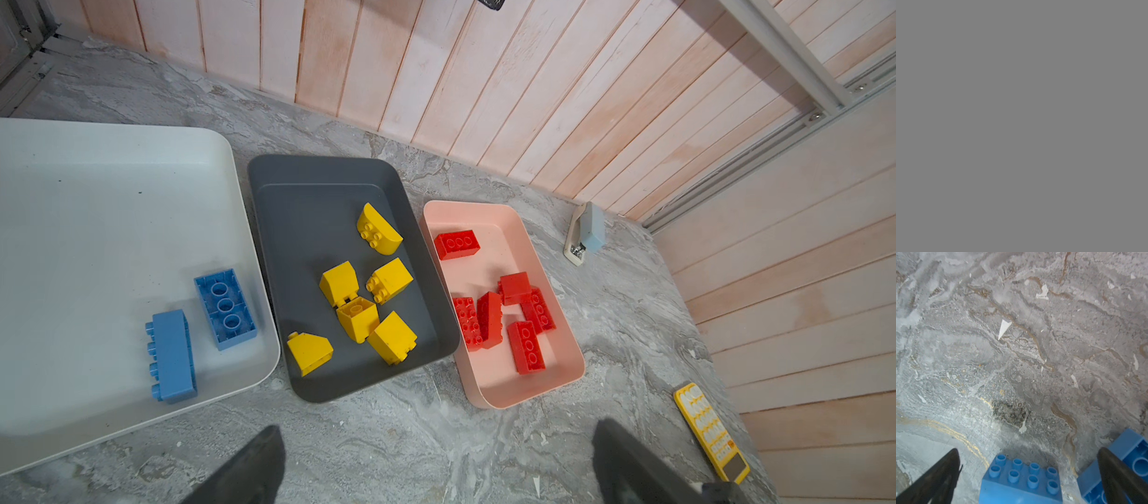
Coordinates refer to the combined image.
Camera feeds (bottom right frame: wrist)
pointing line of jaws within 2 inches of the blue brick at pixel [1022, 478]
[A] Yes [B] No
[A] Yes
